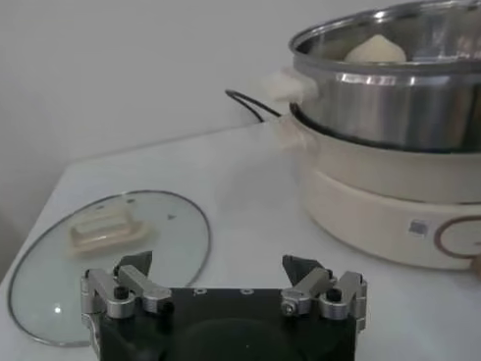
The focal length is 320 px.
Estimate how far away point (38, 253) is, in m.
0.476
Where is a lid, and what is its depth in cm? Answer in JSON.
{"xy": [152, 221], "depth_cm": 48.7}
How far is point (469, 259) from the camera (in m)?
0.310
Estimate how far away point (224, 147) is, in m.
0.659
